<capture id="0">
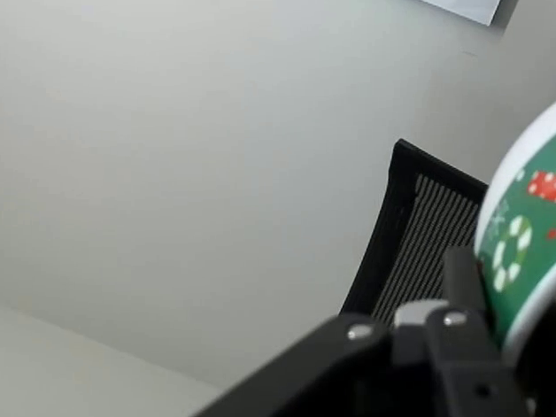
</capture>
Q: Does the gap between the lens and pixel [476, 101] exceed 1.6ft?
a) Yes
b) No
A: a) Yes
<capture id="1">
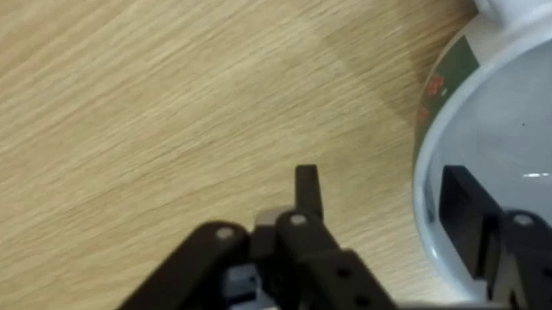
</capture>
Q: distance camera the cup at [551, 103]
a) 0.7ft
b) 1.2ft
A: a) 0.7ft
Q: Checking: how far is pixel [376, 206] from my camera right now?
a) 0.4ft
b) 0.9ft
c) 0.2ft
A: b) 0.9ft
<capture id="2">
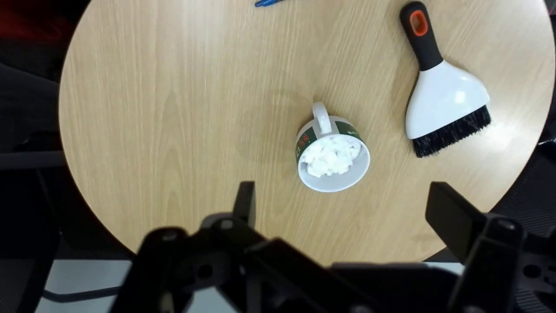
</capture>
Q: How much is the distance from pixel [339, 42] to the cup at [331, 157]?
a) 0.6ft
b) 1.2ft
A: a) 0.6ft
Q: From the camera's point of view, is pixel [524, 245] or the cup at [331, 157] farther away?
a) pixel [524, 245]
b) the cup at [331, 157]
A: b) the cup at [331, 157]
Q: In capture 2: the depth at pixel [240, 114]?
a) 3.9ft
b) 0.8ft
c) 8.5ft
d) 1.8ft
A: d) 1.8ft
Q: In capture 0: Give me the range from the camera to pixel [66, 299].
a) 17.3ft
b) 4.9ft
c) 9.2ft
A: b) 4.9ft
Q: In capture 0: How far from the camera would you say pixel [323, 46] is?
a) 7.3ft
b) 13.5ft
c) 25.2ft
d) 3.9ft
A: d) 3.9ft
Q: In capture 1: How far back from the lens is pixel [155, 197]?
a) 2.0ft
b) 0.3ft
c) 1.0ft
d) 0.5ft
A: c) 1.0ft
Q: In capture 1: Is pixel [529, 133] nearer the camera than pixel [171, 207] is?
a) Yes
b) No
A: a) Yes
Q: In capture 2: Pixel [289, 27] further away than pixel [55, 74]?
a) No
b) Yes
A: a) No
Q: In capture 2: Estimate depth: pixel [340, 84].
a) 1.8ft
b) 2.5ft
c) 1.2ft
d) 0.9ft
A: a) 1.8ft
